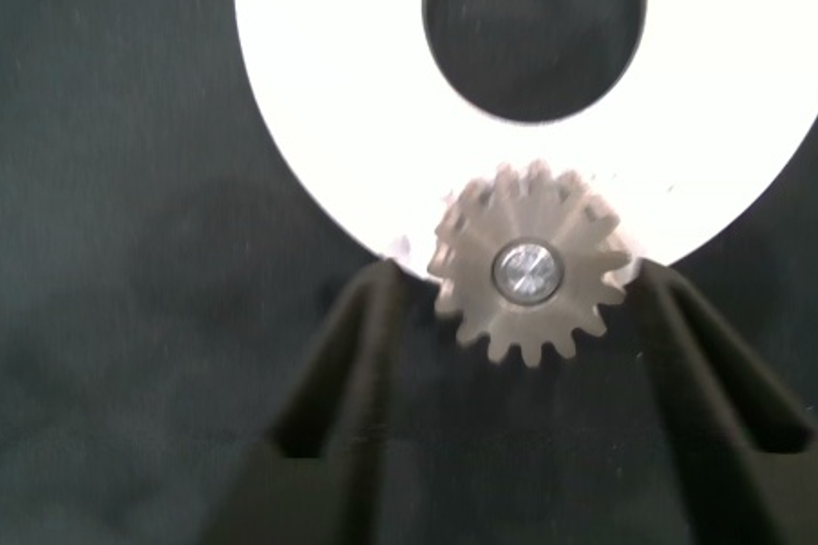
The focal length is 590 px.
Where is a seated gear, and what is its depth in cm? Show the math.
Pixel: (529, 265)
Endpoints: (438, 247), (614, 280)
Span in pixels = √((614 - 438)² + (280 - 247)²) = 179 px
Real span ≈ 3.5 cm
Depth = focal length × real span / span in pixels = 590 × 3.5 / 179 = 11.5 cm
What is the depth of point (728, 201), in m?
0.139
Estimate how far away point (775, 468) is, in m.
0.074
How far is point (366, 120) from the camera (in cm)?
14.2
